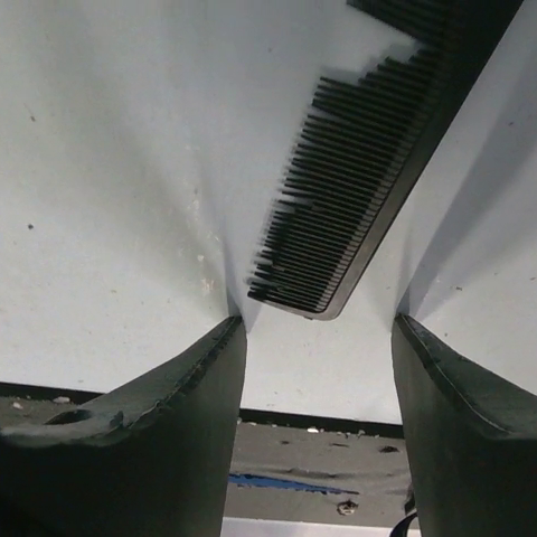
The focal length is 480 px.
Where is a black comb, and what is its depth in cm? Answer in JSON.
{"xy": [377, 122], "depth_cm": 9.8}
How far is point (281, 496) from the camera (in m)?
0.25
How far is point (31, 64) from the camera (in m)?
0.09
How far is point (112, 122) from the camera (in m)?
0.10
